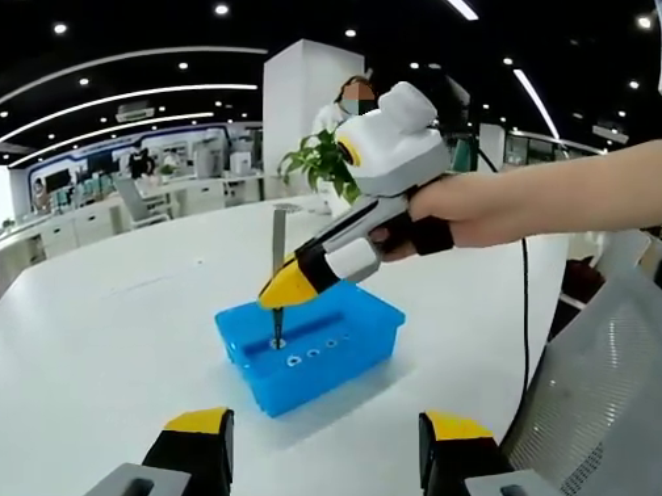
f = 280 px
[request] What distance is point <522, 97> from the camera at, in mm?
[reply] 3135 mm
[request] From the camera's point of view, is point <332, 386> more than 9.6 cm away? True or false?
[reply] true
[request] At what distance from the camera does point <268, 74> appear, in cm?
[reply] 304.0 cm
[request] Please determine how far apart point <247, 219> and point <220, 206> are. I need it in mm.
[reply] 1900 mm
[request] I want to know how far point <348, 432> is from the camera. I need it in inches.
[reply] 7.7 in
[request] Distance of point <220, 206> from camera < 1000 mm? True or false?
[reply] false
